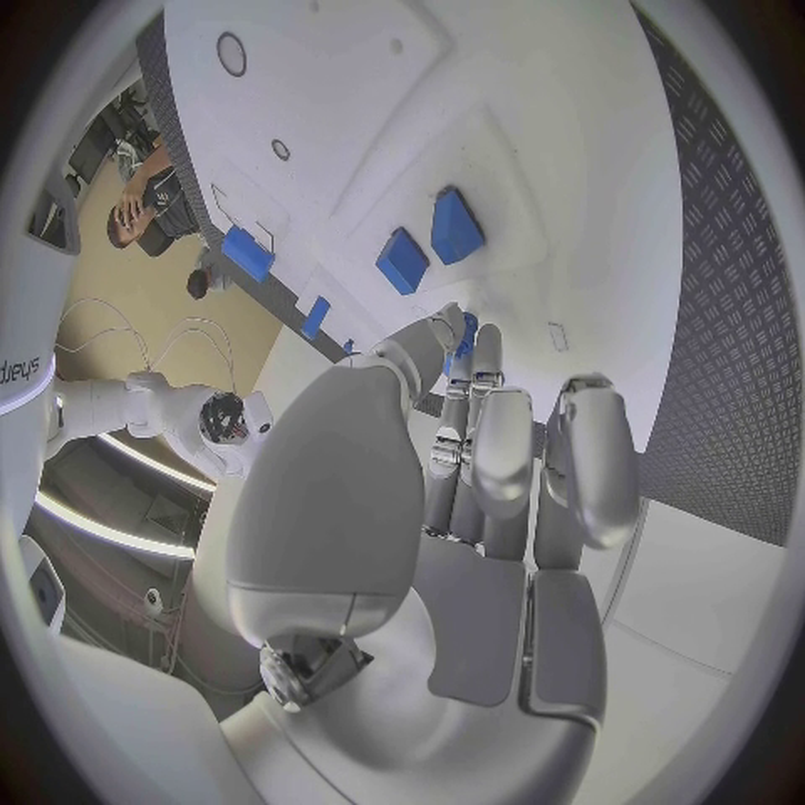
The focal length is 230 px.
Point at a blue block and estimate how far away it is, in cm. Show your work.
Pixel: (457, 233)
Opposite edges: (436, 202), (467, 256)
Size in pixels = √((467 - 436)² + (256 - 202)²) = 62 px
Actual size ≈ 2.1 cm
Depth = focal length · actual size / size in pixels = 230 · 2.1 / 62 = 7.8 cm
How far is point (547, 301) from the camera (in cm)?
9.8
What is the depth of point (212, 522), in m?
0.882
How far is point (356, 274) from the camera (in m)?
0.169
